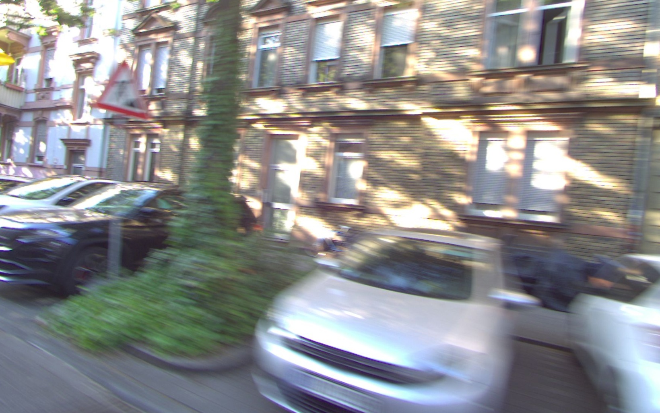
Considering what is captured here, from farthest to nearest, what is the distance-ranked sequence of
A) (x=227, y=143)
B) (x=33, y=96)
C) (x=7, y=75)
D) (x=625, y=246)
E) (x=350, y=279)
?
(x=7, y=75), (x=33, y=96), (x=625, y=246), (x=227, y=143), (x=350, y=279)

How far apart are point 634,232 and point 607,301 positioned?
536 cm

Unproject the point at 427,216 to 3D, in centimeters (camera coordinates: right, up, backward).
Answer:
(253, -27, -1036)

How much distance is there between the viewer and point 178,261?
15.6 ft

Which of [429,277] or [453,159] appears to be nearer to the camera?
[429,277]

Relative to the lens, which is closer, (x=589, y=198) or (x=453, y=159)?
(x=589, y=198)

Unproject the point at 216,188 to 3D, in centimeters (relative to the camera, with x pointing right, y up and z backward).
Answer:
(-133, 20, -464)

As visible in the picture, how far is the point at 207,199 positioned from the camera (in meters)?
4.65

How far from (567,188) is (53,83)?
22279mm

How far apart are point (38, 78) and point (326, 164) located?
58.0 feet

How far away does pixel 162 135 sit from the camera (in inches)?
603

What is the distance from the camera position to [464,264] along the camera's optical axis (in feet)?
14.2

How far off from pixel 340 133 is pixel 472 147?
3.81 m

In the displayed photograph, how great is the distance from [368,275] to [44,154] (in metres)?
21.3

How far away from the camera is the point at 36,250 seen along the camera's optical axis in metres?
4.62

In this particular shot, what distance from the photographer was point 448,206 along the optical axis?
1016 cm

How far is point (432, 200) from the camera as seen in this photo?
34.0ft

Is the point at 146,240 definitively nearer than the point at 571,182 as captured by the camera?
Yes

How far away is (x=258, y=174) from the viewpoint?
520 inches

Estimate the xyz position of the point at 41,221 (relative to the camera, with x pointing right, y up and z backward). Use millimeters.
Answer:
(-3596, -183, -4851)

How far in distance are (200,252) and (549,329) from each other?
18.1 feet

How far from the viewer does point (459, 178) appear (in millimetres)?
10086

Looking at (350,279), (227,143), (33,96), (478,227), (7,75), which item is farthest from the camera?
(7,75)
